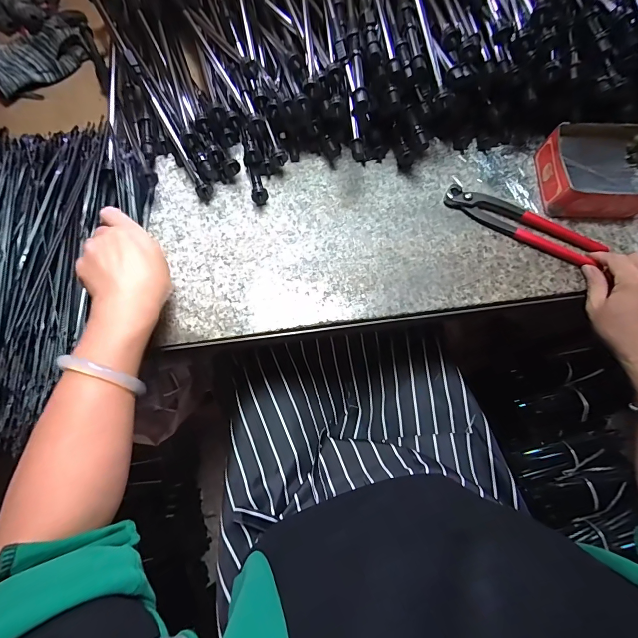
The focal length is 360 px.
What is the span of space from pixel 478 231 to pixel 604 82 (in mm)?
175

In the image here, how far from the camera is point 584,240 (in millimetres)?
426

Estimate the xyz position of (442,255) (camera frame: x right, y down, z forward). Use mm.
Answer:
(146, -74, 422)

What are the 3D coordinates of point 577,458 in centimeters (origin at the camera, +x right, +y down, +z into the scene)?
(71.2, 38.5, 96.7)

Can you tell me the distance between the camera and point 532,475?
3.226ft

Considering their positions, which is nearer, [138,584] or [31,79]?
[138,584]

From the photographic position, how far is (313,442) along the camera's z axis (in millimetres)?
495

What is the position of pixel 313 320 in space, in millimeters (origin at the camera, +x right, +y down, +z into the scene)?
(-6, 2, 398)

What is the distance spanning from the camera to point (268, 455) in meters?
0.475

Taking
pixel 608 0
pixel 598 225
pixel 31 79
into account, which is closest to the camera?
pixel 608 0

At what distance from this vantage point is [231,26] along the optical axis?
17.89 inches

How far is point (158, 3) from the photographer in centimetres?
48.5

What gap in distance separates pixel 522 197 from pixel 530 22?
0.174 meters

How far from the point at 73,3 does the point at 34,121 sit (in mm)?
231

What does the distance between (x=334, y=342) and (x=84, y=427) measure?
14.31 inches

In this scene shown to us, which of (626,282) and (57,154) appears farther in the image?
(57,154)

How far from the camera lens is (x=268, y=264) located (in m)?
0.416

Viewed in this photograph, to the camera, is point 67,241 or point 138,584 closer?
point 138,584

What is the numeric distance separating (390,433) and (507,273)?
26.7cm

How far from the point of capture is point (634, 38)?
0.354m

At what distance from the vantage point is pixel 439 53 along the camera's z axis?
1.269 ft

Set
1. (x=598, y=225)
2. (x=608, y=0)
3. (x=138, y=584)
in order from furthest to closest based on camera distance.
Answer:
(x=598, y=225) > (x=608, y=0) > (x=138, y=584)

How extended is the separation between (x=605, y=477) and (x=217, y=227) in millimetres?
1158
